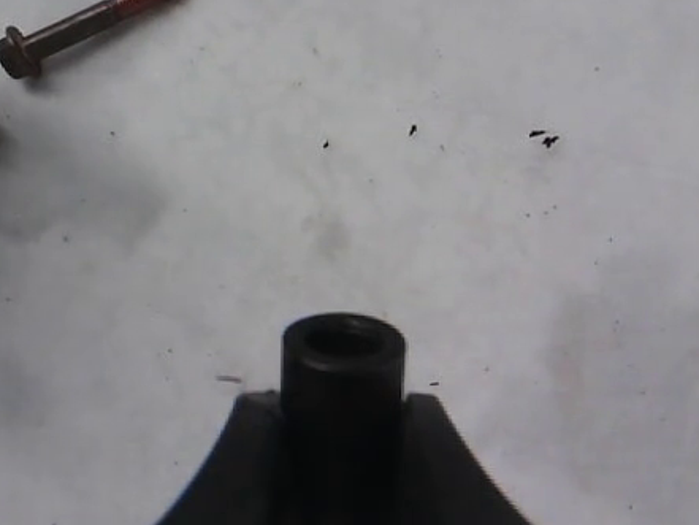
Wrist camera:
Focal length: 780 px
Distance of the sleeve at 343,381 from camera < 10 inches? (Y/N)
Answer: Y
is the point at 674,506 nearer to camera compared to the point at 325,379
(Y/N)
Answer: N
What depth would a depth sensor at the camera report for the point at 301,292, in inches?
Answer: 9.8 inches
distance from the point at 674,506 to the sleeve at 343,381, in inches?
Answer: 6.1 inches
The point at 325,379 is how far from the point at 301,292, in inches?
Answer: 5.7 inches
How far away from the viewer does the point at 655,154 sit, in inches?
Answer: 9.4 inches
